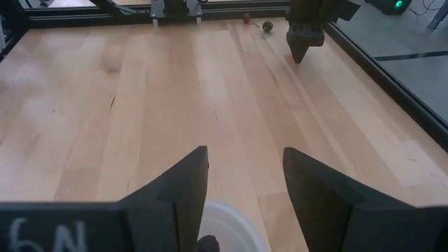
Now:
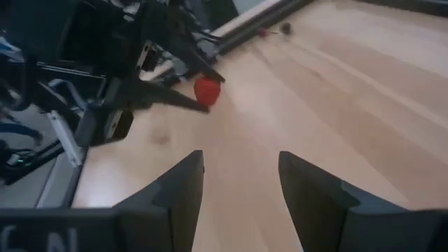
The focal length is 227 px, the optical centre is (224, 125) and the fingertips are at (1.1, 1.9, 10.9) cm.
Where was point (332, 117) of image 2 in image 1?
[271, 119]
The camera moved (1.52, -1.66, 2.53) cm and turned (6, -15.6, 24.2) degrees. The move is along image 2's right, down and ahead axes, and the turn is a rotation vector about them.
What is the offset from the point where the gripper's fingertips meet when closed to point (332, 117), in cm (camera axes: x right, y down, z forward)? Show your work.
In image 1: (271, 119)
Lens distortion: small
Without the rotation = (271, 119) rotated by (-6, 15.6, -24.2) degrees = (337, 108)
Shift in y = 108 - 117 = -9 px, too small to triangulate
Depth by eye ≈ 31.0 cm
Right of the camera ≈ 14.9 cm
Down from the camera ≈ -1.0 cm
From the fingertips = (right, down, depth) - fingertips = (14.9, -1.0, 31.0) - (1.1, 1.9, 10.9) = (13.8, -2.9, 20.1) cm
Is that point where the fingertips would close? no
